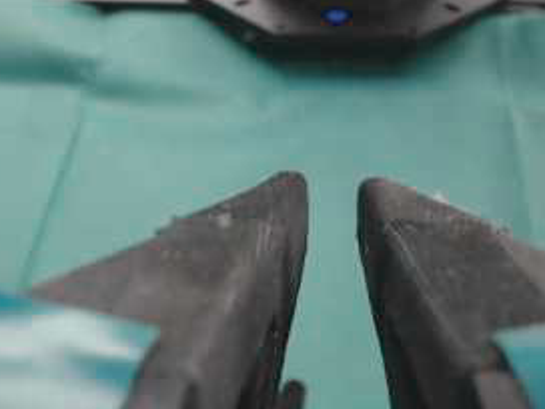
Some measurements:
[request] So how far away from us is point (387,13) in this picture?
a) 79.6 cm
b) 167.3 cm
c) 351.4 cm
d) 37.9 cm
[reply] a
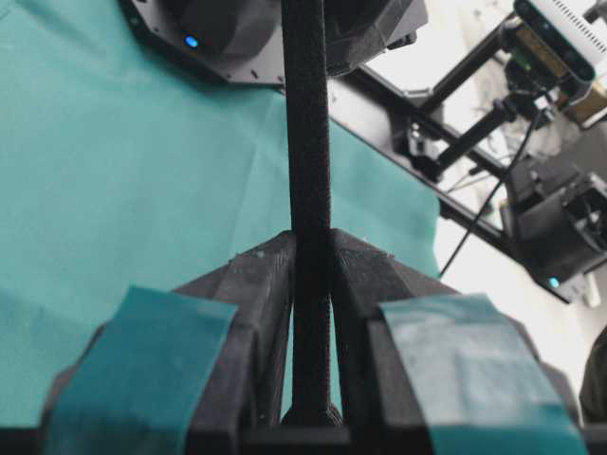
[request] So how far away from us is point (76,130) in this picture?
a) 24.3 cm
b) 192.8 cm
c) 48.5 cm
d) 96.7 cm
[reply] c
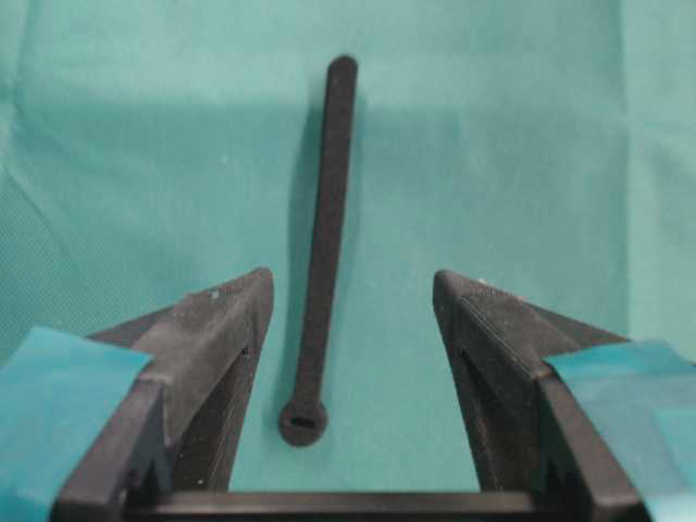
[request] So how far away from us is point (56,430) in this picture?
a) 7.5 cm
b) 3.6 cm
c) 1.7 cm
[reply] a
